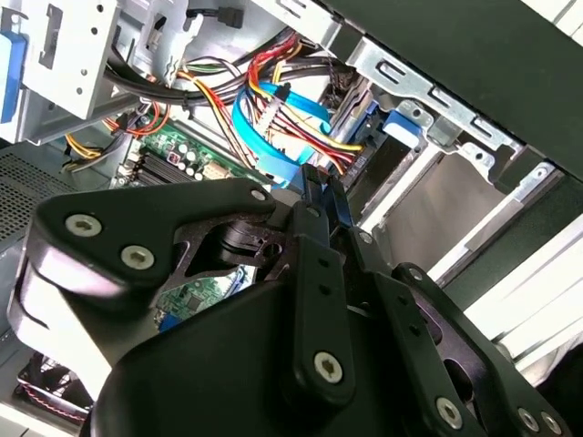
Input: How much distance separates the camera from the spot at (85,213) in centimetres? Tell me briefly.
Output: I'd estimate 7.4 cm.
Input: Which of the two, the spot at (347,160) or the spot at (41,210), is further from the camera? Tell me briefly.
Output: The spot at (347,160) lies farther out.
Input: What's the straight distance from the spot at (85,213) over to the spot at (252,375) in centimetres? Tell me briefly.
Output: Roughly 4.7 cm in a straight line.
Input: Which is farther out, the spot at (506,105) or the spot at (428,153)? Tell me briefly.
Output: The spot at (428,153) is the more distant one.
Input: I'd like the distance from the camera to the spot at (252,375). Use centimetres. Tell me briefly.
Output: The camera is 6.5 cm from the spot at (252,375).
